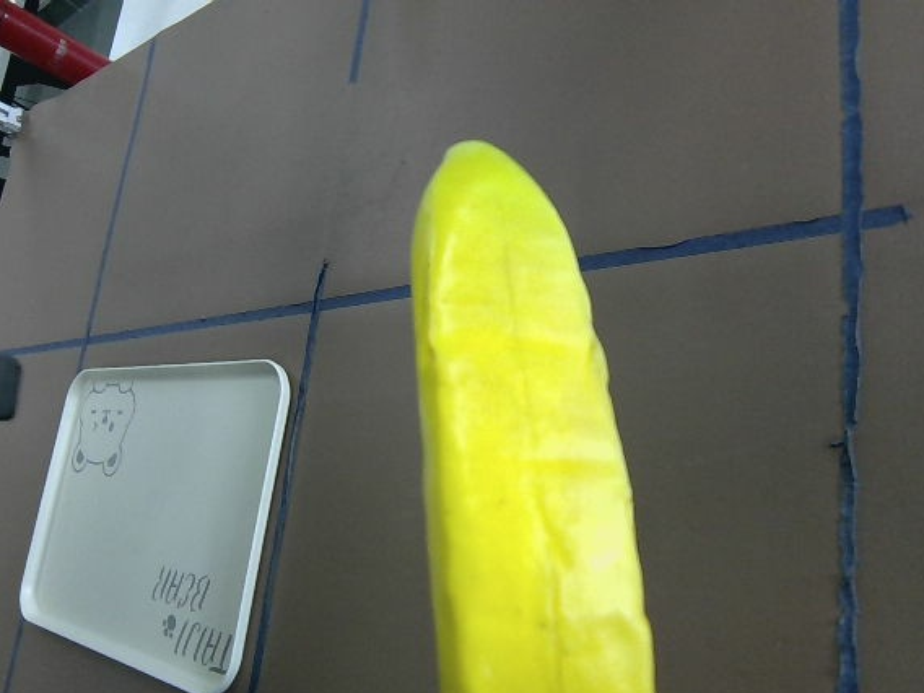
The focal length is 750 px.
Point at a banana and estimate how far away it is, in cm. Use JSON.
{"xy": [537, 592], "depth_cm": 11.2}
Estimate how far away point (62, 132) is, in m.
1.072
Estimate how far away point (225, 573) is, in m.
0.610
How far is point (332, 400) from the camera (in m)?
0.580
